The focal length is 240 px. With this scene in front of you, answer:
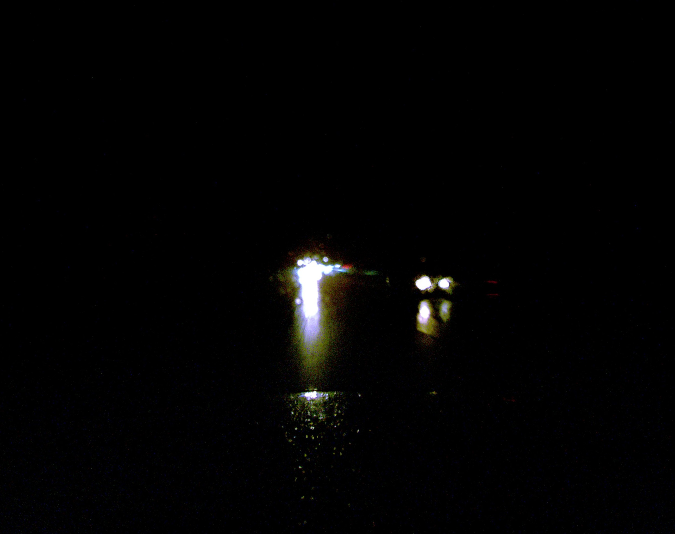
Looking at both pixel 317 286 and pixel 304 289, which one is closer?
pixel 304 289

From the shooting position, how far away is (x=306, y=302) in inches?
454

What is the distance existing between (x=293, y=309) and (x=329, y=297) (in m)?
3.46

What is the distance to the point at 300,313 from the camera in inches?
349

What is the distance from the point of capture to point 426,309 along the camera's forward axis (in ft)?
30.1

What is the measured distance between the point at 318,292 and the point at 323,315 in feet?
22.4

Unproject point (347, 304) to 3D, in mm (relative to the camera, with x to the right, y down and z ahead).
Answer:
(382, 1552, 10607)

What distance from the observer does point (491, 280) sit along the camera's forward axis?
16.8 metres

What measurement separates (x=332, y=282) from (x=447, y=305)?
562 inches

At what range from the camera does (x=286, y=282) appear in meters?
22.8

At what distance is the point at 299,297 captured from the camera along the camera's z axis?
1350 centimetres

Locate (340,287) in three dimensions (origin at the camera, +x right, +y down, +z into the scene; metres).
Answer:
(0.12, 1.40, 18.18)

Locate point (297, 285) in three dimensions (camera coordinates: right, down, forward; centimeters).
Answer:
(-374, 139, 2143)

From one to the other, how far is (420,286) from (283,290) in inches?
361

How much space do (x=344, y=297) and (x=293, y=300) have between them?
273cm

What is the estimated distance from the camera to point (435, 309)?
358 inches

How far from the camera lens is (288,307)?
1030cm

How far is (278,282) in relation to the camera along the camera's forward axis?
2248cm

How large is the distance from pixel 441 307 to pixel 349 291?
6.56 meters
